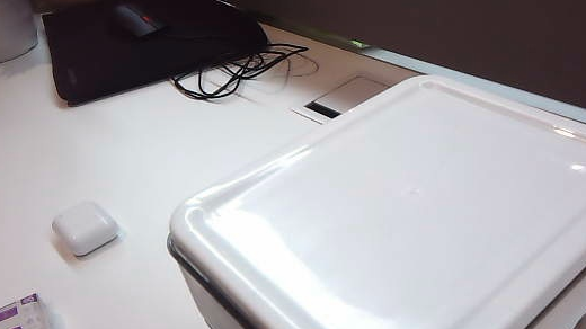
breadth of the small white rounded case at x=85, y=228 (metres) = 0.04
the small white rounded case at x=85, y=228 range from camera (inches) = 17
